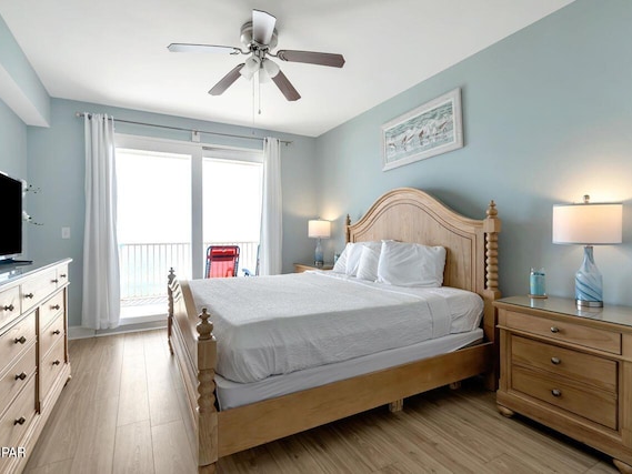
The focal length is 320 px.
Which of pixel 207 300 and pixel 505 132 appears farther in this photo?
pixel 505 132

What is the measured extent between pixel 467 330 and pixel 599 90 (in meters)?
1.77

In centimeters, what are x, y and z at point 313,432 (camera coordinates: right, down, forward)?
(-2, 117, 190)

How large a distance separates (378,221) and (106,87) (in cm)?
326

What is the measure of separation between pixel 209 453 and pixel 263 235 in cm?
333

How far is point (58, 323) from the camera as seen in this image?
86.2 inches

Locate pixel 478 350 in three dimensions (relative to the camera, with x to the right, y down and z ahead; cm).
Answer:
(117, 82, 235)

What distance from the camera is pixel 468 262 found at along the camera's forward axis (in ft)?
8.75

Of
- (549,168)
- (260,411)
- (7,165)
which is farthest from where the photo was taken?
(7,165)

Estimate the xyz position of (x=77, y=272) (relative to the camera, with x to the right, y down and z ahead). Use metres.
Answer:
(-2.81, 0.42, 3.58)

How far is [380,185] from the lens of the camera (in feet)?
12.7

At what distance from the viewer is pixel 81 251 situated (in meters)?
3.59

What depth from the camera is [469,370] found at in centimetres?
231

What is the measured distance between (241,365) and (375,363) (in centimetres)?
85

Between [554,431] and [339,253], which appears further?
[339,253]

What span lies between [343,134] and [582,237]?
10.6 ft

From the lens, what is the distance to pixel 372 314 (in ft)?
6.38

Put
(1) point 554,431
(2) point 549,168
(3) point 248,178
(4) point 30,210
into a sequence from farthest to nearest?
(3) point 248,178, (4) point 30,210, (2) point 549,168, (1) point 554,431

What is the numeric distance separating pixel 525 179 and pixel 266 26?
2176 millimetres

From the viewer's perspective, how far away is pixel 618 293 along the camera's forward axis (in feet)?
6.58

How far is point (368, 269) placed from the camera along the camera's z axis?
10.4ft

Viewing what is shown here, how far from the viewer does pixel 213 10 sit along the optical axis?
7.00 ft

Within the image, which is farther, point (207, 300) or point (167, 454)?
point (207, 300)
